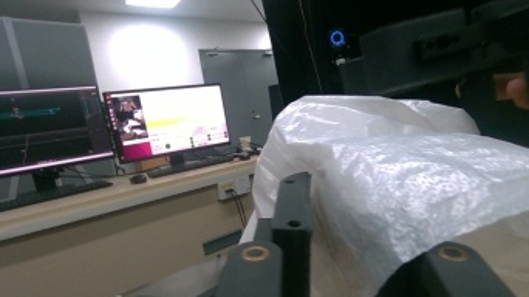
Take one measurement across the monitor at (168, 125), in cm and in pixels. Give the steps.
True size ≈ 57.6 cm
Endpoints: (112, 130), (226, 121)
Apparent size = √((226 - 112)² + (130 - 121)²) = 114 px
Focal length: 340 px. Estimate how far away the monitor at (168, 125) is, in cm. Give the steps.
Depth = focal length · true size / apparent size = 340 · 57.6 / 114 = 171.8 cm
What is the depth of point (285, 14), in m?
1.382
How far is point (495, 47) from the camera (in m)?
0.134
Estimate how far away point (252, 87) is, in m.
4.898
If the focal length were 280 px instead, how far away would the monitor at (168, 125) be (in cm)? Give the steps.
Depth = focal length · true size / apparent size = 280 · 57.6 / 114 = 141.5 cm
